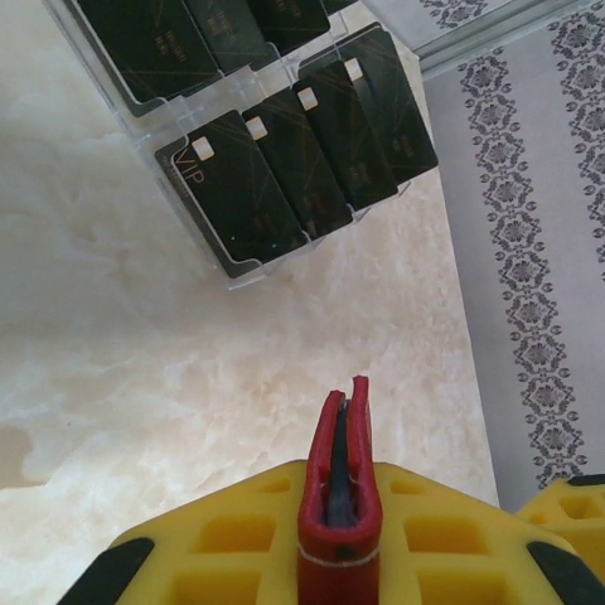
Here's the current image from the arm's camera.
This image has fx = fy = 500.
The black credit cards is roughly 3.2 centimetres across.
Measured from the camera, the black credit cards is 28.9 centimetres away.
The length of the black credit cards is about 8.3 centimetres.
